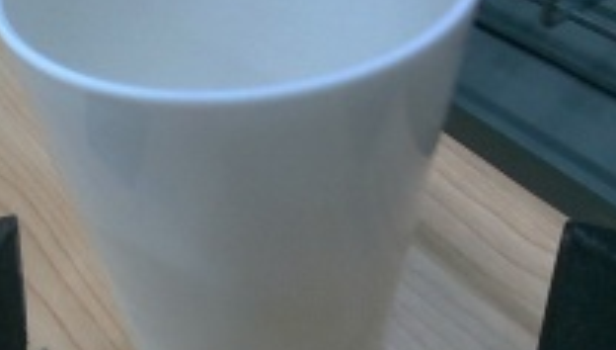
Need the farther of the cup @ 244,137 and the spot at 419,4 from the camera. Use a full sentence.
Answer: Given the cup @ 244,137 and the spot at 419,4, the farther one from the lens is the spot at 419,4.
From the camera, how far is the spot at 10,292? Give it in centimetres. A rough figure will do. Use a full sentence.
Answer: The spot at 10,292 is at a depth of 8 centimetres.
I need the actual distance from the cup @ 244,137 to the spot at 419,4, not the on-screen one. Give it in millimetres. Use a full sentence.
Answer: The 3D distance between the cup @ 244,137 and the spot at 419,4 comes to 56 millimetres.
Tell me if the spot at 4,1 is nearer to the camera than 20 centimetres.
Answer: Yes.
